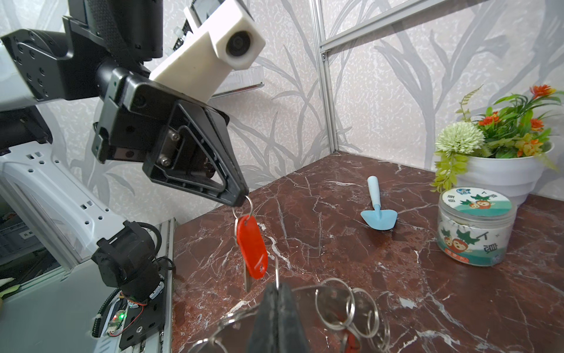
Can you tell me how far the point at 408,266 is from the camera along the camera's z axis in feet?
1.099

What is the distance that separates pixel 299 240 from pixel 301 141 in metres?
0.509

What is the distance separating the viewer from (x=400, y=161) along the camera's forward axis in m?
0.678

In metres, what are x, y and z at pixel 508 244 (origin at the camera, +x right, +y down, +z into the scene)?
(0.346, 0.091, 0.294)

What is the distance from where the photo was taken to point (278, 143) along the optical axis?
2.721 ft

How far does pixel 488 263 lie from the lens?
11.74 inches

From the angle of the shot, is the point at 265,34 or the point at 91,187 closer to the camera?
the point at 91,187

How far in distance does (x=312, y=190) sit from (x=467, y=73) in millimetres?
452

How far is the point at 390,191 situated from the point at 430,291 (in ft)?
0.904

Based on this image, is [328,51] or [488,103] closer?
[488,103]

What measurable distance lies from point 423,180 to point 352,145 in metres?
0.350

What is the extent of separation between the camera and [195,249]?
0.528 m

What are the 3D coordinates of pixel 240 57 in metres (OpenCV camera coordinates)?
(-0.026, -0.086, 0.152)

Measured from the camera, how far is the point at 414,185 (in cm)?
52.0

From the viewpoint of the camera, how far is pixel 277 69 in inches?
29.57

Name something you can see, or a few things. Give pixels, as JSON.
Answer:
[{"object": "red key", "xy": [252, 244]}]

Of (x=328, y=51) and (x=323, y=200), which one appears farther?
(x=328, y=51)

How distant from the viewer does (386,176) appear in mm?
594
